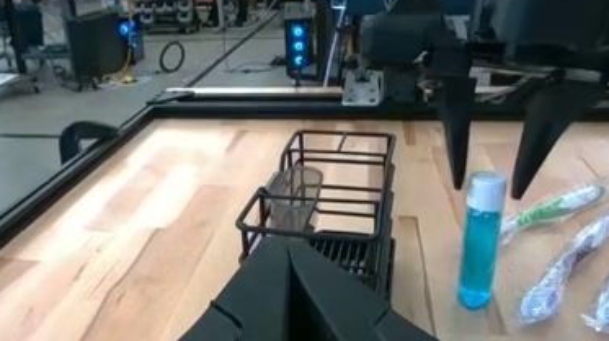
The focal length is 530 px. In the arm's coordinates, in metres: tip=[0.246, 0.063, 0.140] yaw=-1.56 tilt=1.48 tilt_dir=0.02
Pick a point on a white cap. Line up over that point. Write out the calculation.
White cap: at (487, 191)
Where the gripper would land: below the picture
Error right in the picture ≈ 0.152 m
Error up in the picture ≈ 0.228 m
Picture right, in the arm's axes = (cos(yaw), sin(yaw)) = (cos(-1.56), sin(-1.56)) = (0.011, -1.000)
Picture up, in the arm's axes = (-sin(yaw), cos(yaw)) = (1.000, 0.011)
Move = error right × picture right + error up × picture up = 0.152 × (0.011, -1.000) + 0.228 × (1.000, 0.011) = (0.230, -0.149) m
New position = tip + move = (0.246, 0.063) + (0.230, -0.149) = (0.476, -0.086) m
Length of the move = √(0.230² + (-0.149)²) = 0.274 m
Lined up before the move (within 0.02 m)? 0.274 ≥ 0.02, so no
